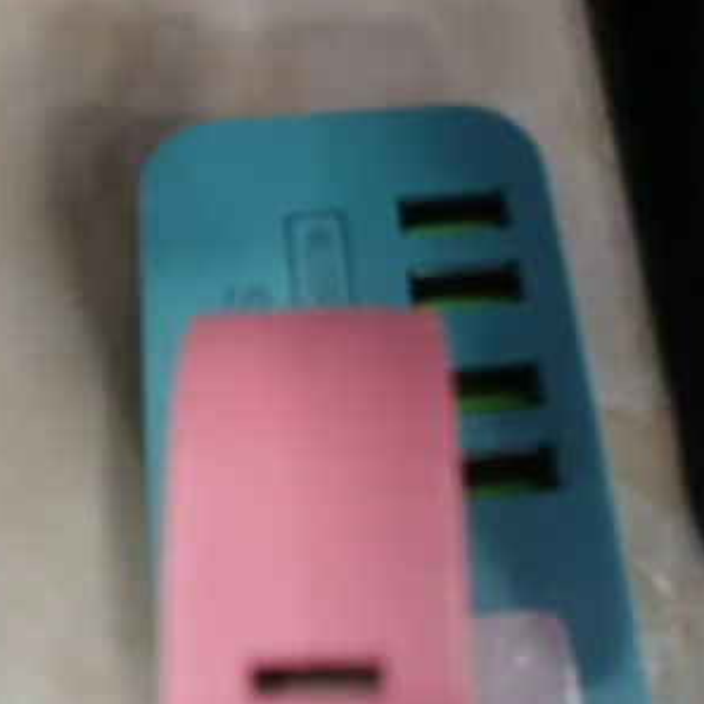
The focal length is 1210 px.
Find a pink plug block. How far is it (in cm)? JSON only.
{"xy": [314, 522], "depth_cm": 6.6}
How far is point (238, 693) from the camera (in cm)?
6.2
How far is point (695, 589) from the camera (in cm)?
14.7
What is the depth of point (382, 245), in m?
0.136
